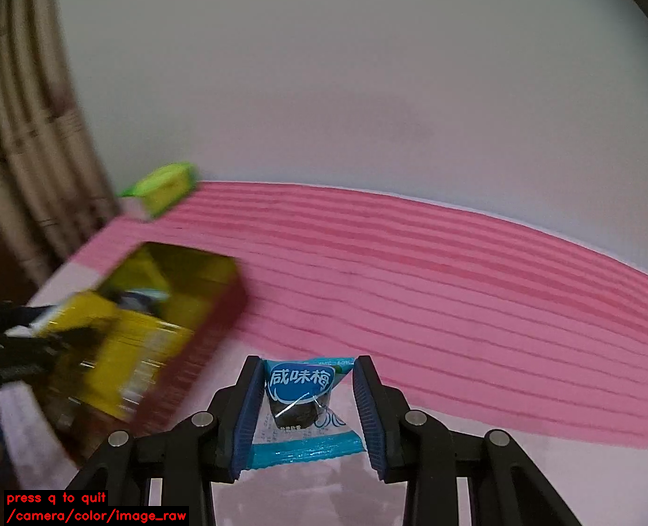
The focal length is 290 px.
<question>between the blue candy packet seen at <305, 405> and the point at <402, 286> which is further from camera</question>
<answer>The point at <402, 286></answer>
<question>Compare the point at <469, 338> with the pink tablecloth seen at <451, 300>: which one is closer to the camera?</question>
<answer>The point at <469, 338></answer>
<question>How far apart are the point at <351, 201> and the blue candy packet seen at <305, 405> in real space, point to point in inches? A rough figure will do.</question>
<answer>~14 in</answer>
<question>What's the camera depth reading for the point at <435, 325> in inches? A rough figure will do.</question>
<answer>~9 in</answer>
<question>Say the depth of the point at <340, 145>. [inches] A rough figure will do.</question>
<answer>~16 in</answer>
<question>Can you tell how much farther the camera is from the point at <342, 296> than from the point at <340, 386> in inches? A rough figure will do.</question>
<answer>~3 in</answer>
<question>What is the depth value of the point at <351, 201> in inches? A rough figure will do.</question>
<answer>~16 in</answer>
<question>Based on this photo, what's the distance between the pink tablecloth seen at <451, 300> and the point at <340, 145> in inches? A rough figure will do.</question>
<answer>~11 in</answer>
